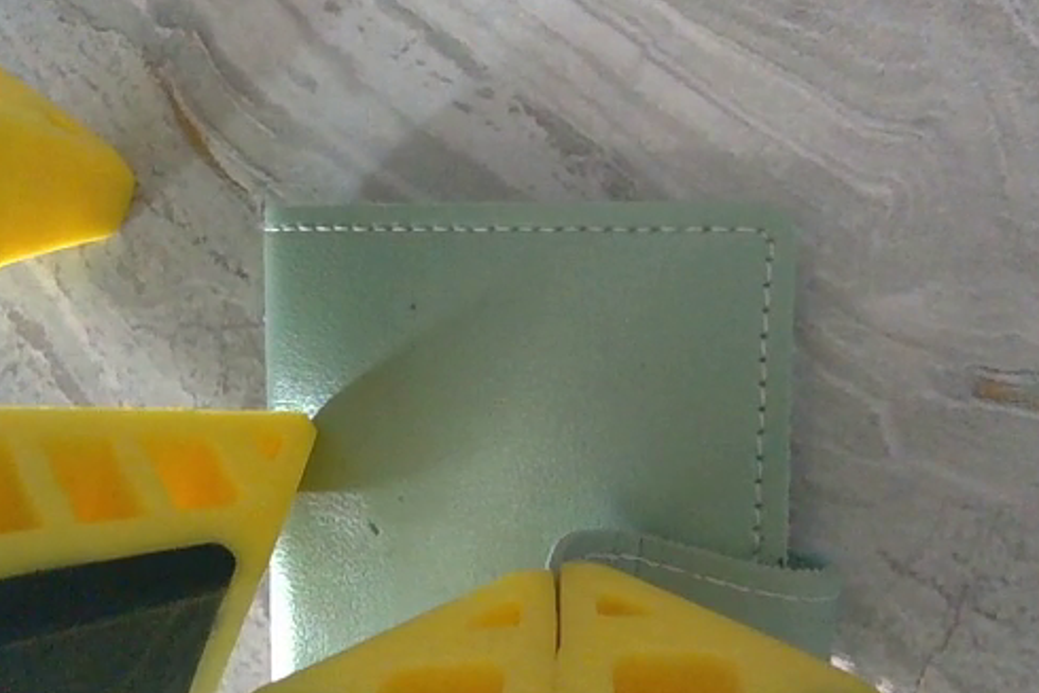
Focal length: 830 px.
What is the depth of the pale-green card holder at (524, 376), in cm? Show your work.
Real span ≈ 6.4 cm
Edge pixels: (318, 440), (786, 424)
Span in the image = √((786 - 318)² + (440 - 424)²) = 468 px
Distance = focal length × real span / span in the image = 830 × 6.4 / 468 = 11.4 cm
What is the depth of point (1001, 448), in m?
0.101
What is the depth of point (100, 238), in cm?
15.1
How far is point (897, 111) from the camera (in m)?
0.102
